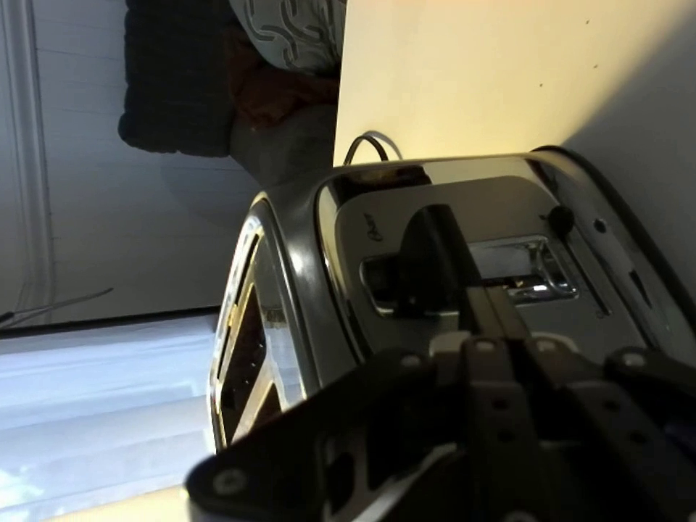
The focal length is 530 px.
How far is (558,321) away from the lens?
8.48 inches

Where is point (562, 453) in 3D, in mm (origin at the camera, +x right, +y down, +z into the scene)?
(38, 34, 92)

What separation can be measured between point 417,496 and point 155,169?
1.92 meters

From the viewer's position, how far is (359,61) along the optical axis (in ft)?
1.88

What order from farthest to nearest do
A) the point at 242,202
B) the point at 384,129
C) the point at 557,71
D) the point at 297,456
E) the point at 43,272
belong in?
the point at 242,202
the point at 43,272
the point at 384,129
the point at 557,71
the point at 297,456

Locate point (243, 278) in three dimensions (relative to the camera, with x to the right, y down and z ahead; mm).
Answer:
(-50, 9, 264)

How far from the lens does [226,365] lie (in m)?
0.33

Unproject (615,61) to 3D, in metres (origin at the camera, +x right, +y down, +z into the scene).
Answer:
(0.142, -0.106, 0.273)

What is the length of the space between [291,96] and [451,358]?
1303 millimetres

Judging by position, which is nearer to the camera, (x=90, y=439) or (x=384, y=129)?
(x=384, y=129)

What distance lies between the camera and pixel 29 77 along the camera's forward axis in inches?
63.60

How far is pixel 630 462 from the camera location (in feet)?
0.26

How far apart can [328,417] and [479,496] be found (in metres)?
0.04

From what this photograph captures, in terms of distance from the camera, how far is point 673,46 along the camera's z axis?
24.3 centimetres

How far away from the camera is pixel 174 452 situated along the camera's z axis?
1143 mm

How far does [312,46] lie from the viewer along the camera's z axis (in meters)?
1.38

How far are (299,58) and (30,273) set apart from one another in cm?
112.8

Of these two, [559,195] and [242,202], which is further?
[242,202]

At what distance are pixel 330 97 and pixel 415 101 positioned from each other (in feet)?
3.03

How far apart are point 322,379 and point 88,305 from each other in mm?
1187

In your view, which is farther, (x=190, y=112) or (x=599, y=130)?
(x=190, y=112)

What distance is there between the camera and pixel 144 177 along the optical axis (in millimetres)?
1856

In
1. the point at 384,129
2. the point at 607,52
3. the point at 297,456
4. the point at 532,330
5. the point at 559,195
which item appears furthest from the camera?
the point at 384,129
